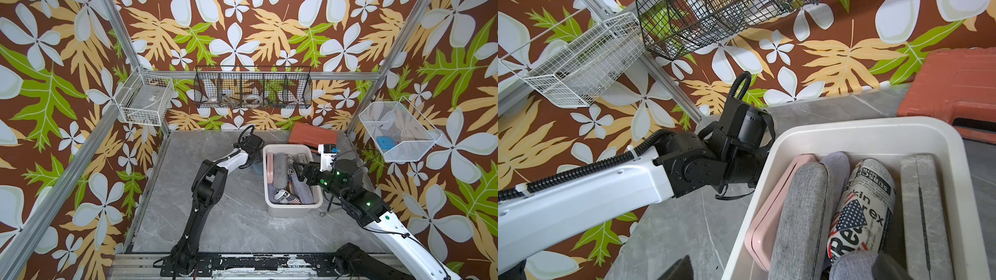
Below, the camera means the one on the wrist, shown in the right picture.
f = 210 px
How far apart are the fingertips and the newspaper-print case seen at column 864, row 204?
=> 0.177m
